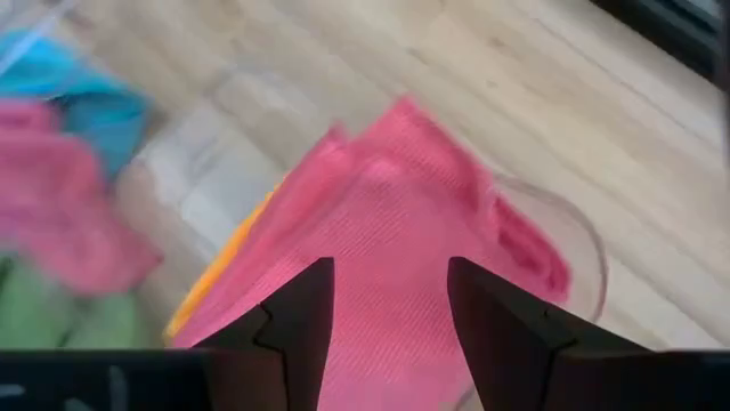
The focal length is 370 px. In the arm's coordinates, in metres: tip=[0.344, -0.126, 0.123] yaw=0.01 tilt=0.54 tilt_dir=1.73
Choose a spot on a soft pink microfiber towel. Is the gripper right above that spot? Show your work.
Soft pink microfiber towel: at (386, 203)
Going straight down, the gripper lands at: (397, 272)
Offset right in the picture ≈ -0.004 m
Offset up in the picture ≈ 0.028 m
Picture right, in the arm's axes = (cos(yaw), sin(yaw)) = (cos(0.01), sin(0.01)) = (1.000, 0.010)
Picture up, in the arm's axes = (-sin(yaw), cos(yaw)) = (-0.010, 1.000)
Move = offset right × picture right + offset up × picture up = -0.004 × (1.000, 0.010) + 0.028 × (-0.010, 1.000) = (-0.004, 0.028) m
Target = tip + move = (0.344, -0.126) + (-0.004, 0.028) = (0.340, -0.098) m
Length of the move = √((-0.004)² + 0.028²) = 0.028 m
Lined up (within 0.02 m)? 0.028 ≥ 0.02, so no
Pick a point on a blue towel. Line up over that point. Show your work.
Blue towel: at (103, 109)
Going straight down, the gripper lands at: (397, 272)
Offset right in the picture ≈ -0.195 m
Offset up in the picture ≈ 0.109 m
Picture right, in the arm's axes = (cos(yaw), sin(yaw)) = (cos(0.01), sin(0.01)) = (1.000, 0.010)
Picture up, in the arm's axes = (-sin(yaw), cos(yaw)) = (-0.010, 1.000)
Move = offset right × picture right + offset up × picture up = -0.195 × (1.000, 0.010) + 0.109 × (-0.010, 1.000) = (-0.196, 0.107) m
Target = tip + move = (0.344, -0.126) + (-0.196, 0.107) = (0.148, -0.019) m
Length of the move = √((-0.196)² + 0.107²) = 0.223 m
Lined up to begin with (within 0.02 m)? 0.223 ≥ 0.02, so no
